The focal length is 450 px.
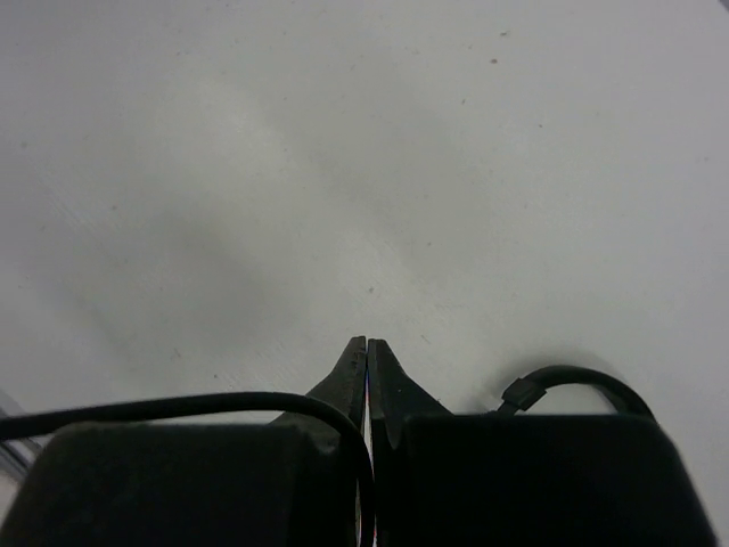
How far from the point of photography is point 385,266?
0.382 meters

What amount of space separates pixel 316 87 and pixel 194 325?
0.223 meters

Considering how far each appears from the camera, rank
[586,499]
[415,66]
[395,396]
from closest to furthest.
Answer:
[586,499] → [395,396] → [415,66]

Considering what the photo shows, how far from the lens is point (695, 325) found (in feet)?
1.344

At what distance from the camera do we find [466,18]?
0.392 m

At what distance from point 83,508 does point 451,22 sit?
1.451ft

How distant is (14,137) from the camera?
1.161 ft

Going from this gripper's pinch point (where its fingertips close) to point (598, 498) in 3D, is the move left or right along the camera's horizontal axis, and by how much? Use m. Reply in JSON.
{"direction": "right", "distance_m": 0.018}

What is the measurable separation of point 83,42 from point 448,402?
42.4 centimetres

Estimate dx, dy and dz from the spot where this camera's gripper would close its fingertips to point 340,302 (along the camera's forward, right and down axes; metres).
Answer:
(0.229, -0.023, -0.002)

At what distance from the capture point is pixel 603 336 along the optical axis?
400 mm

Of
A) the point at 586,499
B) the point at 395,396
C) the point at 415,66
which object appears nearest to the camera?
the point at 586,499

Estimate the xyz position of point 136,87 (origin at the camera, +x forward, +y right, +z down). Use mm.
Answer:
(364, -192, -155)

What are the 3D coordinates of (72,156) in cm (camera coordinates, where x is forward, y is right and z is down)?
(35.8, -24.1, -9.7)

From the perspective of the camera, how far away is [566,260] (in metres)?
0.398

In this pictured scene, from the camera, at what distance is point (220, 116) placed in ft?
1.214

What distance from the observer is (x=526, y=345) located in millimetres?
393

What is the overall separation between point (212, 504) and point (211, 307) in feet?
1.173

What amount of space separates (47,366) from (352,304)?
249 mm

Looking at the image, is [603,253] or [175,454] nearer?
[175,454]

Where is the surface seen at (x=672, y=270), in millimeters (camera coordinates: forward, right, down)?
(408, 278, -6)

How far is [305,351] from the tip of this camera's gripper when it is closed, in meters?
0.235

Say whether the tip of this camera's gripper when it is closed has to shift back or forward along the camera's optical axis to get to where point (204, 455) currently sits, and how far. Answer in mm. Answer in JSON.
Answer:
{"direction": "back", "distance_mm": 116}

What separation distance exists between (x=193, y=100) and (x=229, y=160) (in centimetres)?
5.7

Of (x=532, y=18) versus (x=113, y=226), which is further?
(x=532, y=18)

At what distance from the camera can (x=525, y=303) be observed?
394mm

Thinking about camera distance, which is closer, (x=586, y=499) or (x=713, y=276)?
(x=586, y=499)
